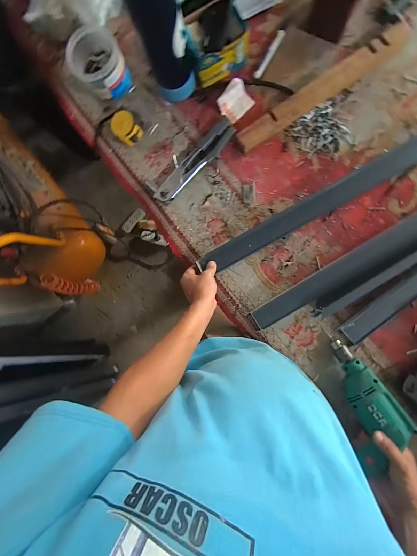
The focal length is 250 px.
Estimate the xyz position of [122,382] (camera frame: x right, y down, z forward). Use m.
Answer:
(-0.123, 0.148, 0.348)

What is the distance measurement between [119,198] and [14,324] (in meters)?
0.84

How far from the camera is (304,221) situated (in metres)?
0.56

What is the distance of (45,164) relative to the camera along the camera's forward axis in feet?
4.12

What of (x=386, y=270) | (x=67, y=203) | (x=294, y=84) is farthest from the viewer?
(x=67, y=203)

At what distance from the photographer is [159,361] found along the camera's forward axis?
1.265 ft

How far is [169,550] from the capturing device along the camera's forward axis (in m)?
0.15

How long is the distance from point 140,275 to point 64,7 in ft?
3.44

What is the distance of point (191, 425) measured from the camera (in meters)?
0.26

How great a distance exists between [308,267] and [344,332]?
164 millimetres

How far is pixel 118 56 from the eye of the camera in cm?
56.3

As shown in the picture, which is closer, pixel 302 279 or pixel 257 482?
pixel 257 482

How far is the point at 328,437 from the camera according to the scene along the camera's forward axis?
28.4 centimetres

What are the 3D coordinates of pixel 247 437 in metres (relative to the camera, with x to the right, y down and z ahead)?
(0.041, 0.170, 0.261)

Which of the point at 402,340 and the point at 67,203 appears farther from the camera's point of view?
the point at 67,203

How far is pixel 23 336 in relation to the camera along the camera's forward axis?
1191 mm

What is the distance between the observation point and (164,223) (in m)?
0.61

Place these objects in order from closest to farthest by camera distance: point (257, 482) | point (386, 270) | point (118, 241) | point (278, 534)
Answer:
point (278, 534) < point (257, 482) < point (386, 270) < point (118, 241)

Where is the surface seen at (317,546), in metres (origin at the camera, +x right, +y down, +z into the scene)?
(0.080, 0.197, 0.180)

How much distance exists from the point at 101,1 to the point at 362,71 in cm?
62.8

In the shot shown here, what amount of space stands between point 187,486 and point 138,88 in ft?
2.64

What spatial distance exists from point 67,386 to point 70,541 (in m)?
1.37

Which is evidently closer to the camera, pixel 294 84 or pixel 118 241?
pixel 294 84
